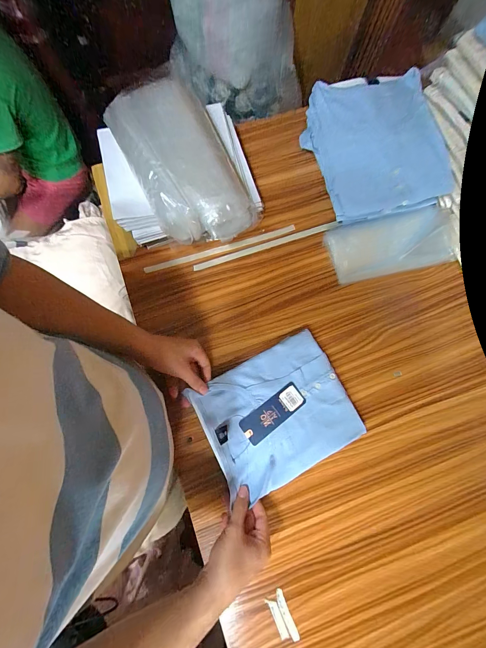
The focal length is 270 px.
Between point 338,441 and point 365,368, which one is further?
point 365,368

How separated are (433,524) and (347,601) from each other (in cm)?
19.3

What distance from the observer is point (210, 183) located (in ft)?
1.44

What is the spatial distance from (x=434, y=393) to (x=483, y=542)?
0.25 m

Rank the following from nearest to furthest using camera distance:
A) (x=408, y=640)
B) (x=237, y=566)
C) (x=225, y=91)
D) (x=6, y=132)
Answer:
1. (x=237, y=566)
2. (x=408, y=640)
3. (x=6, y=132)
4. (x=225, y=91)

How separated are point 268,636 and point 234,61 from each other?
152.5cm

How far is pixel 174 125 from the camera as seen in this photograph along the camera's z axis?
1.451ft

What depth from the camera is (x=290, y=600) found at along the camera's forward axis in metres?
0.45

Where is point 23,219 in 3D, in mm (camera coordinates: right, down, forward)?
(-964, -459, 1199)

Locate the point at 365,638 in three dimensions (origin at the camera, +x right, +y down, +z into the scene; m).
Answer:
(0.196, 0.502, 0.435)

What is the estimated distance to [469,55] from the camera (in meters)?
0.44

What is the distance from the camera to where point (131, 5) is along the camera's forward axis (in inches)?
40.61

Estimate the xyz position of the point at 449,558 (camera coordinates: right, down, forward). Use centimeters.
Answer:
(34.9, 39.7, 46.1)

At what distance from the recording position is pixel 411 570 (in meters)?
0.46

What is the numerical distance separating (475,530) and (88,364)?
26.64 inches

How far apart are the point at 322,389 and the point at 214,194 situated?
0.38 metres

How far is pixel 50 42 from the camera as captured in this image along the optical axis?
2.909 feet

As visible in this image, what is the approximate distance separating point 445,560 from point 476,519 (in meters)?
0.09

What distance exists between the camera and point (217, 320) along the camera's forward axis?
1.741 feet

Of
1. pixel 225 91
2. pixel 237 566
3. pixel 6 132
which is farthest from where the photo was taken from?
pixel 225 91

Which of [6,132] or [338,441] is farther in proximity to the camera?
[6,132]

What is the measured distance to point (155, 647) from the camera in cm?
29.4

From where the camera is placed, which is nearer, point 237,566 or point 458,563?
point 237,566
